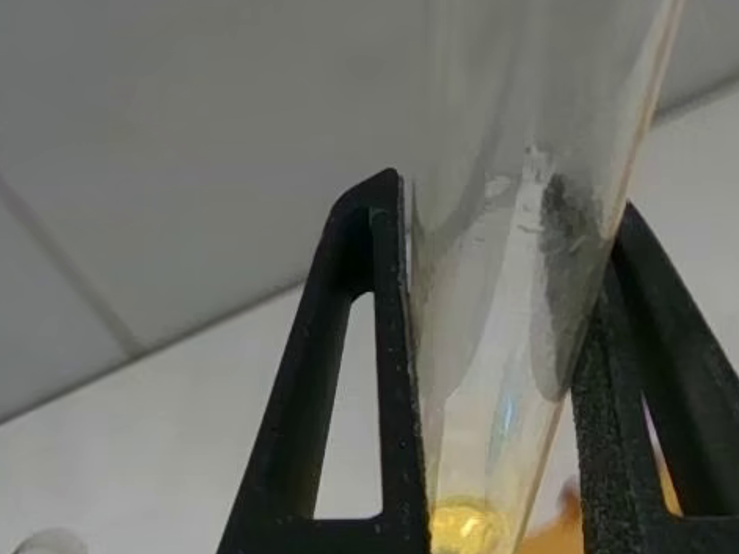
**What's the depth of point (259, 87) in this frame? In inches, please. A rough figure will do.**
15in

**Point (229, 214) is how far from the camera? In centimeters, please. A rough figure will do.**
42cm

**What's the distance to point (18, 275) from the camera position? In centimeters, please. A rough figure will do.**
41cm

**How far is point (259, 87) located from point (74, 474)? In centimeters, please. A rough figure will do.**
19cm

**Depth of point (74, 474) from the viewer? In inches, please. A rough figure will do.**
18in

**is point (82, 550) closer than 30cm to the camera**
no

